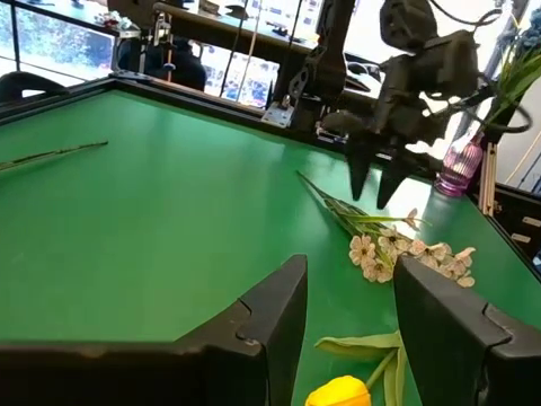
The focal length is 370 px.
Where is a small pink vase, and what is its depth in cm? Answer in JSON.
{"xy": [463, 158], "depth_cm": 71.0}
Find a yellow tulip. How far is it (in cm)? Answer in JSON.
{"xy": [347, 385], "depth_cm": 23.6}
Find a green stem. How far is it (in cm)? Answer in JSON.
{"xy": [375, 376], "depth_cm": 27.9}
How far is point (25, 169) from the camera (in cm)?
38.6
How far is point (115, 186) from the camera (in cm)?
40.9
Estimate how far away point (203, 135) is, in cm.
61.6
